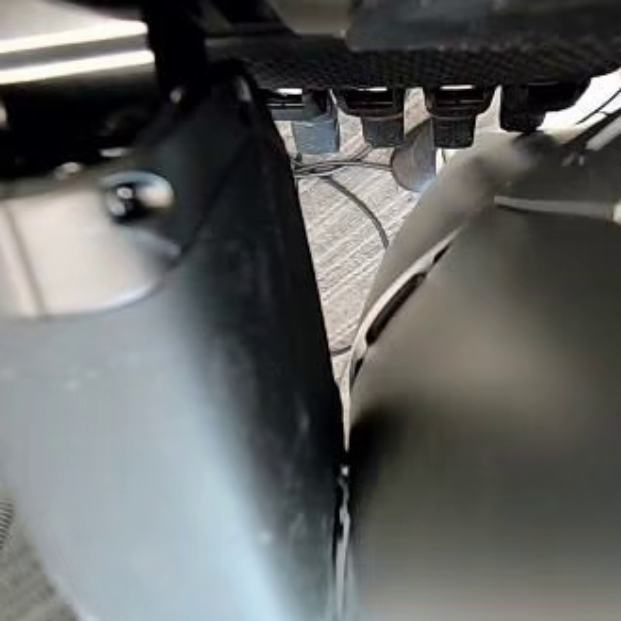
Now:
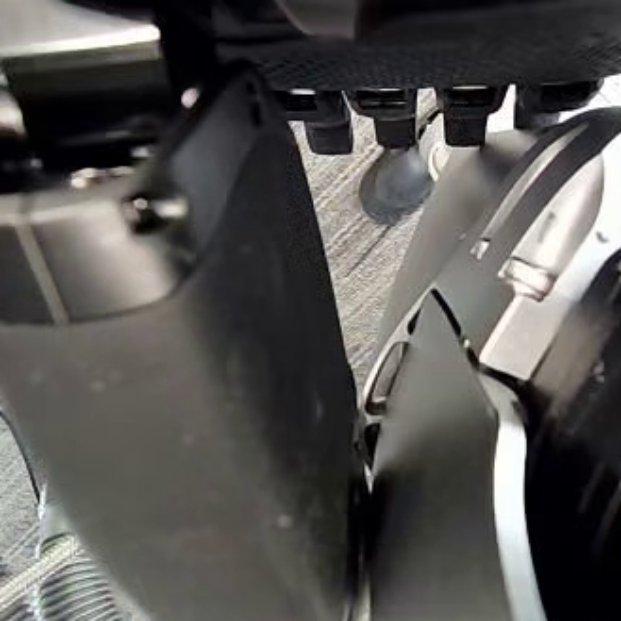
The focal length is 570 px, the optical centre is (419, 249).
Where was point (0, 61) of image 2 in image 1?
moved
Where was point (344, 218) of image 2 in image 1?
hidden
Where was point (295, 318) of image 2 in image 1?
on the gripper
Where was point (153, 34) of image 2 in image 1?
moved
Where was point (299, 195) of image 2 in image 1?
on the gripper
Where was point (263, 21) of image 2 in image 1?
on the gripper
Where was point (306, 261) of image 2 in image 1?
on the gripper
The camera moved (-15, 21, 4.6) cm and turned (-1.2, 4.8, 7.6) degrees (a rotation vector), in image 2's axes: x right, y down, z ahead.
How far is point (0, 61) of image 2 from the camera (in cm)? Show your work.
Same point in image 1: it moved, so can't triangulate
Depth: about 4.7 cm
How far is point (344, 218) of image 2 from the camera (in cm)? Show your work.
Same point in image 1: hidden, so can't triangulate
Depth: about 60.2 cm
